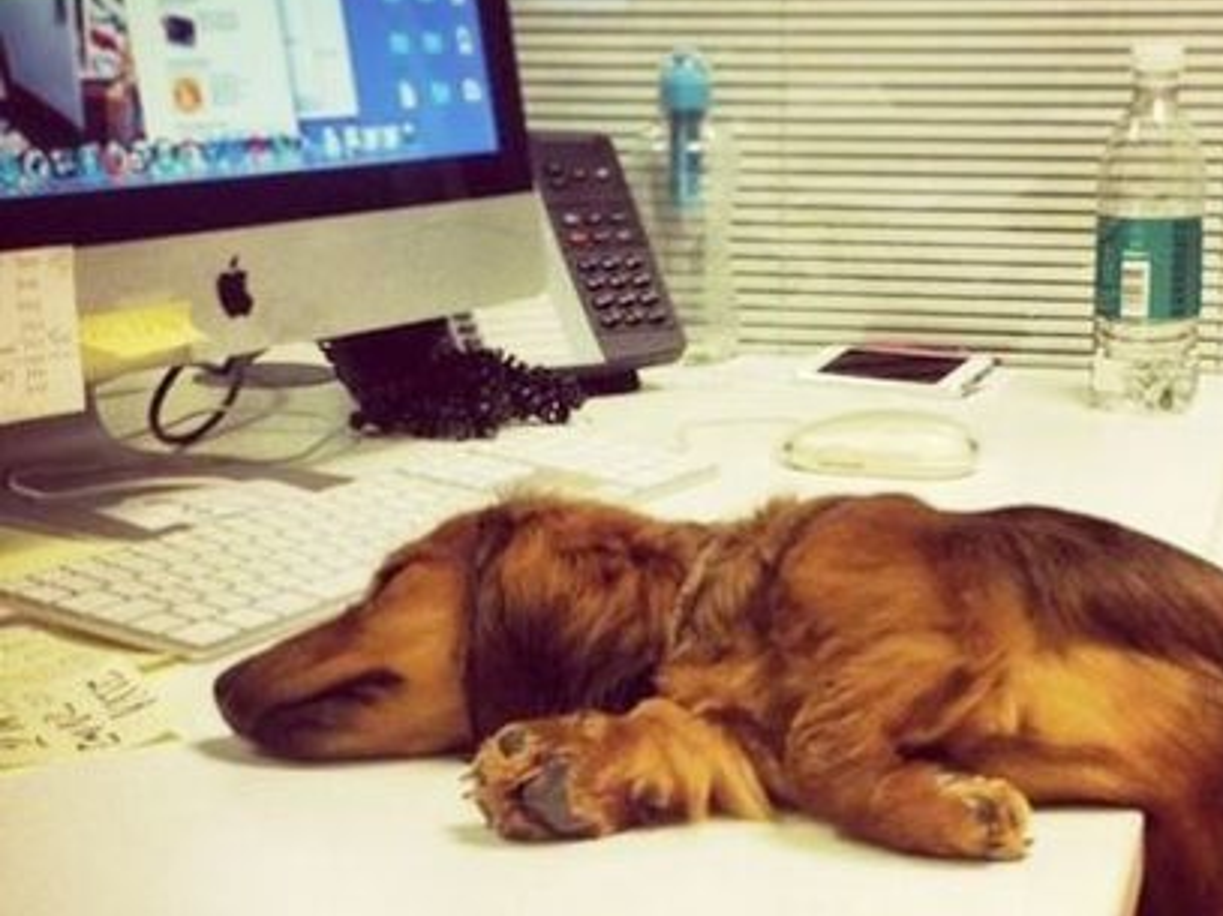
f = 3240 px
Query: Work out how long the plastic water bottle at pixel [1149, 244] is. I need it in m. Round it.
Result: 0.2
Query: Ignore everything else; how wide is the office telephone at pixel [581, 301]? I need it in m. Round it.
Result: 0.2
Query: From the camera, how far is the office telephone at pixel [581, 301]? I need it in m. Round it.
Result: 1.7
